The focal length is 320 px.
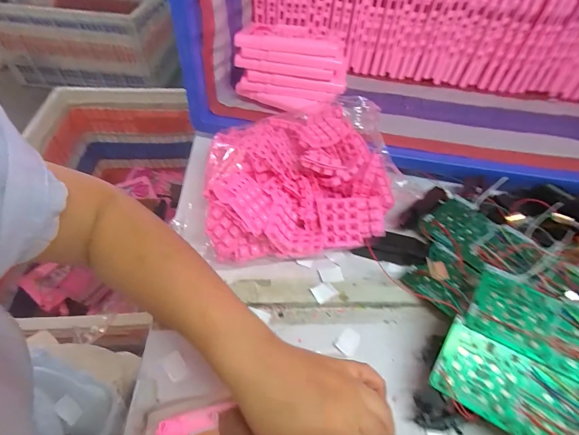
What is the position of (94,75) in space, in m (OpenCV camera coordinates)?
(-1.063, -0.774, 1.738)

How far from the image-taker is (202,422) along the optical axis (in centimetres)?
27.8

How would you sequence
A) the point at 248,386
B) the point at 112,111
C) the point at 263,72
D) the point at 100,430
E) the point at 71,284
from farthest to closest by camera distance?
the point at 112,111
the point at 71,284
the point at 263,72
the point at 100,430
the point at 248,386

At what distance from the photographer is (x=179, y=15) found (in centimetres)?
42.8

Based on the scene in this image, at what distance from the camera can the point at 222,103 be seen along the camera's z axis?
0.591 meters

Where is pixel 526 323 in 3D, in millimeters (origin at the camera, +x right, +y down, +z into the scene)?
(231, 103, 310)

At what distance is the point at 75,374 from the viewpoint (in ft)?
1.230

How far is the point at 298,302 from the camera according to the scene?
0.386 meters

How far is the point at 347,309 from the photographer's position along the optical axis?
1.277 ft

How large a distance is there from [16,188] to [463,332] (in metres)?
0.406

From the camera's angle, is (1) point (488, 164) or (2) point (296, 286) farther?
(1) point (488, 164)

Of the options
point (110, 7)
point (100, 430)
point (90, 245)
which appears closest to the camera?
point (90, 245)

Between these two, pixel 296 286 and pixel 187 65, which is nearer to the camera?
pixel 296 286

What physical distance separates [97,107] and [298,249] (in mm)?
1099

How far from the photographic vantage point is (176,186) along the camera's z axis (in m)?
1.284

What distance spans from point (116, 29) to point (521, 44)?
1680 millimetres

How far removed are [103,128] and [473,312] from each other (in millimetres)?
1320

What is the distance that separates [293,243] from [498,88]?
588 mm

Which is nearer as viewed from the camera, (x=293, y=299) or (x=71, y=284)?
(x=293, y=299)

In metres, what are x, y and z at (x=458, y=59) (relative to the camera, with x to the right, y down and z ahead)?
(0.333, -0.311, 0.627)

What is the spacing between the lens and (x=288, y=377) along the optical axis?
0.233 m

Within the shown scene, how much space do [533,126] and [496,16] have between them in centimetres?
21.0

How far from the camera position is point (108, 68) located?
5.540 feet
